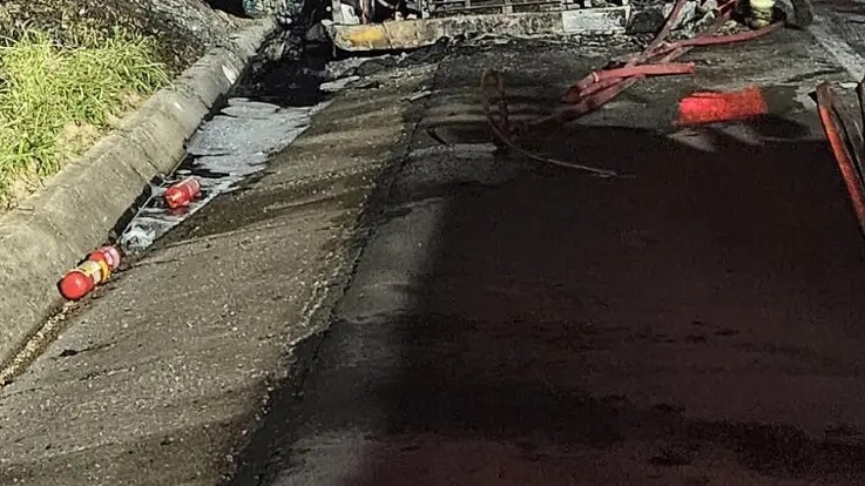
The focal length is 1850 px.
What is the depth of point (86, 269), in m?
7.609
